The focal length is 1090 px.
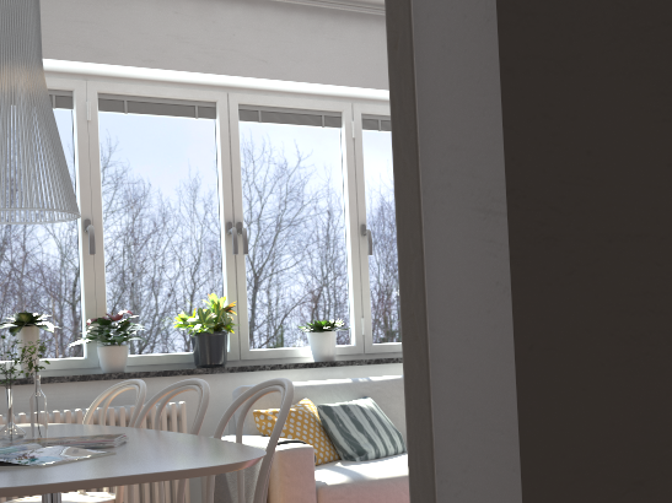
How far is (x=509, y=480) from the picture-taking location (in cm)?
68

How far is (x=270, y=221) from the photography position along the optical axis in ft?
20.0

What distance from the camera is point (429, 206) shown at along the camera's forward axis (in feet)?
2.52

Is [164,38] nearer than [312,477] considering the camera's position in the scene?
No

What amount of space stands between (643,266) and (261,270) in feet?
17.5

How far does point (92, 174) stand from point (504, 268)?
5.13m

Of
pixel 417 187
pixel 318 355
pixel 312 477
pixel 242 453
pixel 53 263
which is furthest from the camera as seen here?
pixel 318 355

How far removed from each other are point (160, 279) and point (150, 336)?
306mm

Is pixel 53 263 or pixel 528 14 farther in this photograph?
pixel 53 263

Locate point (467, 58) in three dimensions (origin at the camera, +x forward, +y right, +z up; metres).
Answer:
(0.73, 0.09, 0.13)

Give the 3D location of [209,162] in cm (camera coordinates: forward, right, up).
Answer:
(596, -67, 47)

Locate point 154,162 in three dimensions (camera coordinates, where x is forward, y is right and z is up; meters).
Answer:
(5.82, -0.94, 0.46)

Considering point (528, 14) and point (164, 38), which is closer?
point (528, 14)

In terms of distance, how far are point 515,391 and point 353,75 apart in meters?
5.56

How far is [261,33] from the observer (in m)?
5.90

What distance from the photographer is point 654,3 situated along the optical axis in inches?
30.0

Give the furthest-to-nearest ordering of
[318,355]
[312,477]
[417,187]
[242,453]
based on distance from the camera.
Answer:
[318,355] > [312,477] > [242,453] > [417,187]

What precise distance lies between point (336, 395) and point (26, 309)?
5.16ft

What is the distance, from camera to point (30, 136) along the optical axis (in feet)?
9.29

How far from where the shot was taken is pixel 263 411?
5005 millimetres

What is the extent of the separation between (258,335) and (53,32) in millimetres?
1856

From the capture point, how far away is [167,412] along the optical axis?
5.25 metres

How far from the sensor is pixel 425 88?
2.54 feet
